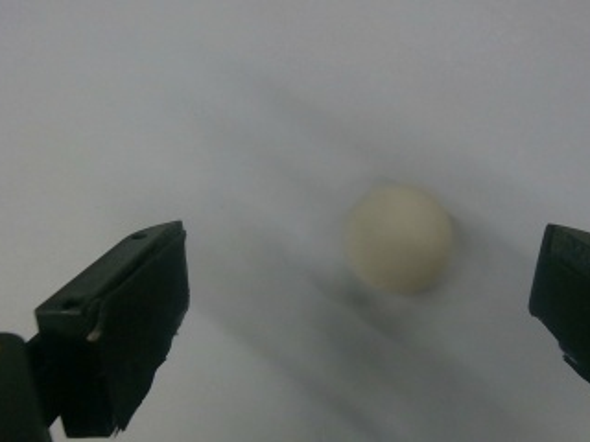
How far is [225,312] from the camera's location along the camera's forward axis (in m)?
0.162

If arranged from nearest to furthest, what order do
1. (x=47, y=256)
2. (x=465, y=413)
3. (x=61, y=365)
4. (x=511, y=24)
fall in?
(x=61, y=365) → (x=465, y=413) → (x=47, y=256) → (x=511, y=24)

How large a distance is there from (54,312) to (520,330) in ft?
0.517

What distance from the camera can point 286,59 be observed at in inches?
7.78

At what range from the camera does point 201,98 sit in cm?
19.3

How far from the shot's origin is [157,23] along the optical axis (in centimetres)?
20.9

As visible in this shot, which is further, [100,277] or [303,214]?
[303,214]

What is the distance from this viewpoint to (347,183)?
176mm

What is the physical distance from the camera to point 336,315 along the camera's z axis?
0.159 metres

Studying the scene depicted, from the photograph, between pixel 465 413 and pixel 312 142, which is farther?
pixel 312 142

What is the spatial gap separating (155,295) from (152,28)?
0.583ft

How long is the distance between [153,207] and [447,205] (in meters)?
0.127

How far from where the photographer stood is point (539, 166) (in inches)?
6.82

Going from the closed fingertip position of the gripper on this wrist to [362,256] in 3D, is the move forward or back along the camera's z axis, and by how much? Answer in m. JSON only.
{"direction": "forward", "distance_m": 0.053}

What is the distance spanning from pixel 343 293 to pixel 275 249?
0.034m

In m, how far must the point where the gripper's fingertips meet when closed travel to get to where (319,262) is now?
0.056

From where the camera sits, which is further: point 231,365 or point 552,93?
point 552,93

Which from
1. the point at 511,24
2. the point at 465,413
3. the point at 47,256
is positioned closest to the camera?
the point at 465,413

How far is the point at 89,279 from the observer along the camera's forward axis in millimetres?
71

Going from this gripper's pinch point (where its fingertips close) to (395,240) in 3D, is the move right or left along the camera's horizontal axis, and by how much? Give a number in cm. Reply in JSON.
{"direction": "right", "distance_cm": 2.7}

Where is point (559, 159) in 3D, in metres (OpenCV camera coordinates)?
(0.120, -0.028, 0.174)

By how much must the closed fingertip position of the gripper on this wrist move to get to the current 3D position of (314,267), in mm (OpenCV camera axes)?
(-7, 13, 54)

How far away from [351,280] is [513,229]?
73 mm

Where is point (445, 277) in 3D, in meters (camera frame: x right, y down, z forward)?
(0.062, 0.023, 0.161)

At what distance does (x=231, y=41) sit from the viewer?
0.203m

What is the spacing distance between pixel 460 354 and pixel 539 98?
12.7cm

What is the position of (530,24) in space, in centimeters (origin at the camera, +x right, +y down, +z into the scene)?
(12.1, -10.1, 19.7)
